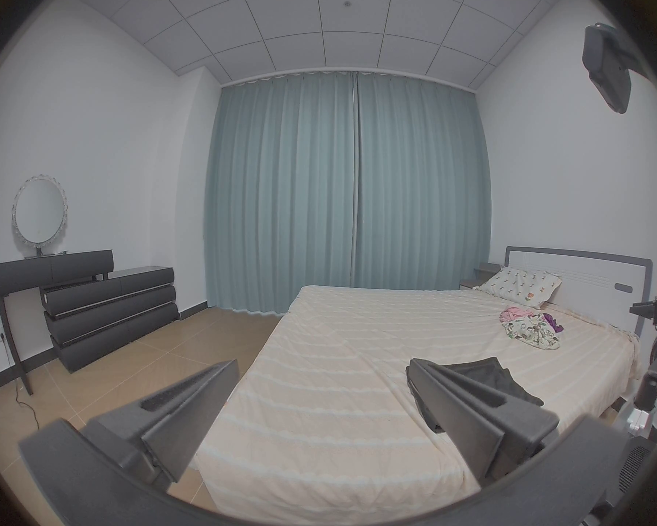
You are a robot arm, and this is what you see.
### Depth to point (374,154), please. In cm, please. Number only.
179.8

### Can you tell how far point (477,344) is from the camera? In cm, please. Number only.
61.6

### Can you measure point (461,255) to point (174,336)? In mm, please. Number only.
2921

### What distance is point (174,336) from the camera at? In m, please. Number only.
1.240

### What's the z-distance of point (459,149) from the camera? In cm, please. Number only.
173.0

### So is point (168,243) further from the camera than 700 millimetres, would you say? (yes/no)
yes

